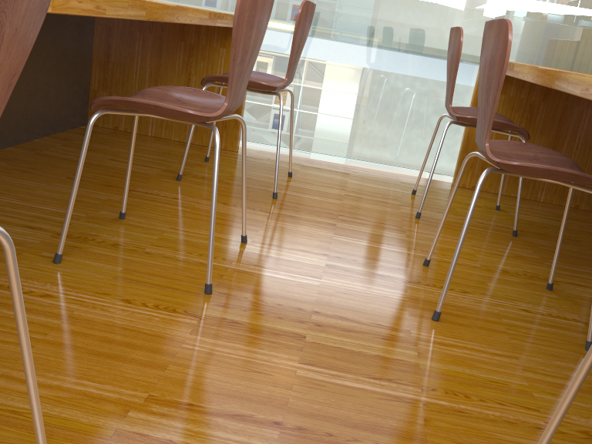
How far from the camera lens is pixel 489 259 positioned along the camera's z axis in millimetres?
2177

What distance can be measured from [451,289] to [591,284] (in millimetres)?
553

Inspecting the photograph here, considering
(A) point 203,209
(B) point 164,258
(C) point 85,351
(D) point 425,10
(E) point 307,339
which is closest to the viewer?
(C) point 85,351

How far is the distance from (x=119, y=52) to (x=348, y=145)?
114cm

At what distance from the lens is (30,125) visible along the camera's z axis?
2.71m

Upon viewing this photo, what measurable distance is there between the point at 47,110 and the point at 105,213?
3.43ft

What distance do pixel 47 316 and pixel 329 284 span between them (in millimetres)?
698

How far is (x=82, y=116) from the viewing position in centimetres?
319

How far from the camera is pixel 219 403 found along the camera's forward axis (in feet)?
3.67

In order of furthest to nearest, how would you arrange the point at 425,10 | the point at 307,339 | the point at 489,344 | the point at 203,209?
the point at 425,10, the point at 203,209, the point at 489,344, the point at 307,339

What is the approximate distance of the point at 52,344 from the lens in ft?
4.00

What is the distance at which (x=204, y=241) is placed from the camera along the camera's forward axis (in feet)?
6.22

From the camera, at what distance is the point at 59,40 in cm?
282

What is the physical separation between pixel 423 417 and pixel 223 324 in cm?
46

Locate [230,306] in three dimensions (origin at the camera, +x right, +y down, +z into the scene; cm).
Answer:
(-15, 19, 150)

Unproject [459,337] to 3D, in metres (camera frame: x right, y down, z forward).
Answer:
(0.37, 0.26, 1.54)

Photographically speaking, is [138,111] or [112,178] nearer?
[138,111]

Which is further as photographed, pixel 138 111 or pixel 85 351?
pixel 138 111

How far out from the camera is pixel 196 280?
1616mm

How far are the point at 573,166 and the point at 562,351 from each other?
1.67 feet

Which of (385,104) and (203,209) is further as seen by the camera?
(385,104)

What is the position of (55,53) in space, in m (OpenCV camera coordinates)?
(-0.98, -0.69, 2.80)

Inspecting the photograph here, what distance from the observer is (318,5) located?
313 centimetres
